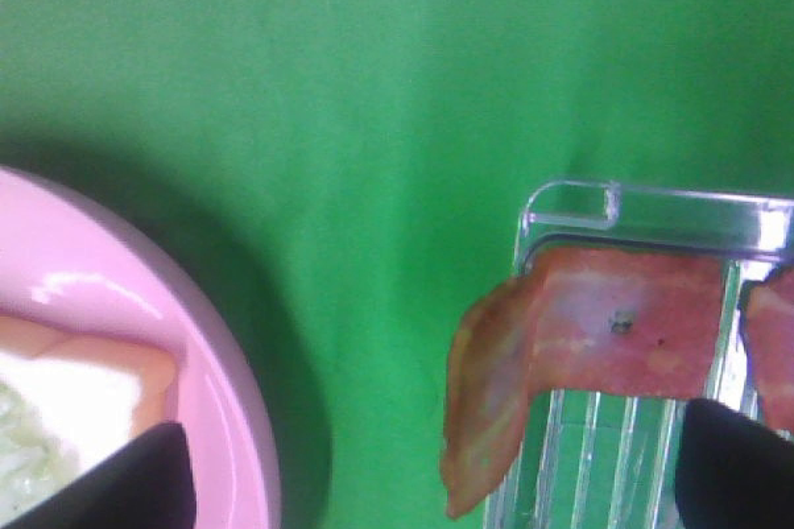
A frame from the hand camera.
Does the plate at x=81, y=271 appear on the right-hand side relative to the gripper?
No
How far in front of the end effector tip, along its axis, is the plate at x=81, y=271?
About 11 centimetres, forward only.
